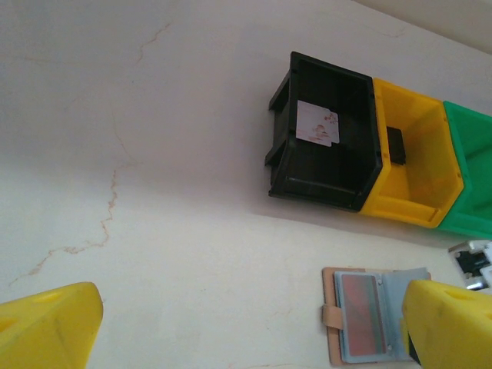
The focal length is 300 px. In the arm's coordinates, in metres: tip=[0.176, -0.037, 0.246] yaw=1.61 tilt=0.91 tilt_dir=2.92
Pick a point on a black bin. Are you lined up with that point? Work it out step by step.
Black bin: at (337, 174)
Where the gripper would land if lowered straight down: (177, 312)
Error right in the picture: about 0.201 m
Error up in the picture: about 0.174 m
Picture right, in the arm's axes = (cos(yaw), sin(yaw)) = (cos(1.61), sin(1.61)) = (-0.039, 0.999)
Picture up, in the arm's axes = (-sin(yaw), cos(yaw)) = (-0.999, -0.039)
Move = error right * picture right + error up * picture up = 0.201 * (-0.039, 0.999) + 0.174 * (-0.999, -0.039) = (-0.182, 0.194) m
Target = tip + move = (0.176, -0.037) + (-0.182, 0.194) = (-0.006, 0.157) m
Length of the move = sqrt((-0.182)^2 + 0.194^2) = 0.266 m
Lined up (within 0.02 m)? 0.266 >= 0.02, so no
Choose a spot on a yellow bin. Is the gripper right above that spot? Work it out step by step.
Yellow bin: at (416, 191)
Where the gripper would land if lowered straight down: (177, 312)
Error right in the picture: about 0.325 m
Error up in the picture: about 0.159 m
Picture right, in the arm's axes = (cos(yaw), sin(yaw)) = (cos(1.61), sin(1.61)) = (-0.039, 0.999)
Picture up, in the arm's axes = (-sin(yaw), cos(yaw)) = (-0.999, -0.039)
Move = error right * picture right + error up * picture up = 0.325 * (-0.039, 0.999) + 0.159 * (-0.999, -0.039) = (-0.172, 0.318) m
Target = tip + move = (0.176, -0.037) + (-0.172, 0.318) = (0.004, 0.281) m
Length of the move = sqrt((-0.172)^2 + 0.318^2) = 0.362 m
Lined up (within 0.02 m)? 0.362 >= 0.02, so no
